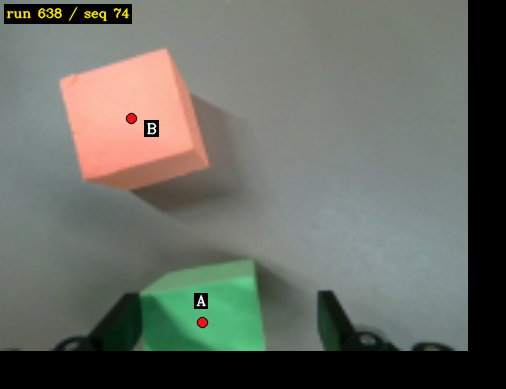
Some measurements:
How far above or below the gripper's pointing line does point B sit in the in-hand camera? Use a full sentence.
The end-effector-frame vertical offset from the gripper line to point B comes out to 3.8in up.
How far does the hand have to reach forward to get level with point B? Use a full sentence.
Looking down the gripper's axis, the fingertips are behind point B by 0.4in.
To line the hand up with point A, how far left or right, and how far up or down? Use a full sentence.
The gripper is lined up with point A once it moves 0.5in left and 0.1in down.
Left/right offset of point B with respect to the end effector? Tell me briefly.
Measured left/right from the fingertips, point B sits 2.1in left.
